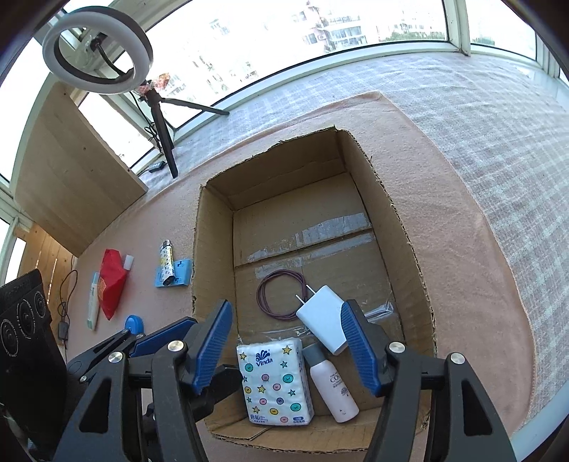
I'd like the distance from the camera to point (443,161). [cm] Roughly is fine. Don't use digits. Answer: twenty centimetres
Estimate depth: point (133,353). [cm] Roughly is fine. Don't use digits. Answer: twelve centimetres
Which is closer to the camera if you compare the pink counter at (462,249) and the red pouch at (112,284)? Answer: the pink counter
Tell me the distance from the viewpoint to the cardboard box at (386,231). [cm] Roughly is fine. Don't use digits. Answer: sixteen centimetres
